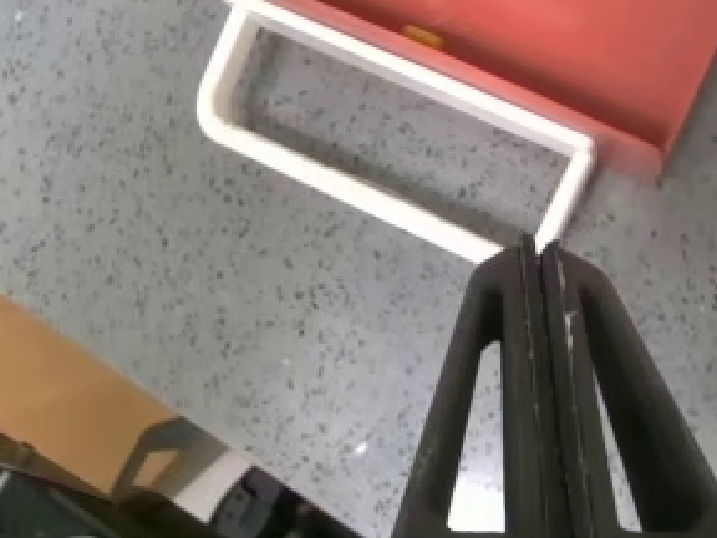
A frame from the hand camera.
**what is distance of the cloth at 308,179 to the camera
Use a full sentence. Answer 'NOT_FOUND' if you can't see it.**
NOT_FOUND

